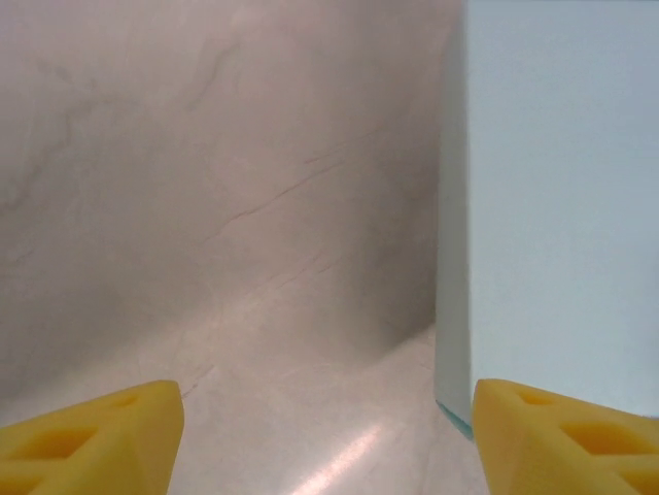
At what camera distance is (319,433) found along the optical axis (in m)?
0.162

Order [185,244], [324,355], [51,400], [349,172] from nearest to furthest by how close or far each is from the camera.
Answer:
[51,400] < [185,244] < [324,355] < [349,172]

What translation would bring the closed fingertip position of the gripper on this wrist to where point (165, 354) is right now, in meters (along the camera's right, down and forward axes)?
(-0.055, 0.001, 0.044)

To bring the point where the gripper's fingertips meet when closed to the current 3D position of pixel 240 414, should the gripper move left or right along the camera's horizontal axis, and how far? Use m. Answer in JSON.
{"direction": "left", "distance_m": 0.031}

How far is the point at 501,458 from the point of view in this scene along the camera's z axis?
8.0 cm

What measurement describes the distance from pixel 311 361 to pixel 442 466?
89 mm

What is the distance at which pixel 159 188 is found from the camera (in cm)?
14.4

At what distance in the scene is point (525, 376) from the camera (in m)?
0.126

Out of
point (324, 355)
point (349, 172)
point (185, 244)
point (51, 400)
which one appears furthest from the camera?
point (349, 172)

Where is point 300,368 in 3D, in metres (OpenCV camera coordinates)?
(-0.009, 0.048, 0.162)

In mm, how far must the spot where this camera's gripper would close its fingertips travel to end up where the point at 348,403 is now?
84

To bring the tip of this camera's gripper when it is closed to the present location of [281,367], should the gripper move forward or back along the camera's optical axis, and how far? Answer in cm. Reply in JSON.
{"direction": "forward", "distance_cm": 6.5}

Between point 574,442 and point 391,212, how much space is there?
14.4 cm

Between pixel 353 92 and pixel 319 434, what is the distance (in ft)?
0.512

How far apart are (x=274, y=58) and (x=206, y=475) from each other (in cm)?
16.7

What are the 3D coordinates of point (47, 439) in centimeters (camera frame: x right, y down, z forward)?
(-4.8, 3.4, 7.0)

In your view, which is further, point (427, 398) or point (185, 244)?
point (427, 398)

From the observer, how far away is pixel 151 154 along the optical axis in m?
0.144

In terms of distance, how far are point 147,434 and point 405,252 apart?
0.147 metres

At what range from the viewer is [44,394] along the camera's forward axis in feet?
0.388

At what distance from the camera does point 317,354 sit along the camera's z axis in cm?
16.7

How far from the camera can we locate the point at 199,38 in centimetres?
16.0

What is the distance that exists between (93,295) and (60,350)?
0.018m

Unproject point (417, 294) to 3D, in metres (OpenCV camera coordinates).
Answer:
(0.046, 0.023, 0.200)

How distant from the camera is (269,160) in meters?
0.168

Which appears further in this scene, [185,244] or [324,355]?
[324,355]

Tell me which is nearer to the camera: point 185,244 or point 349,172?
point 185,244
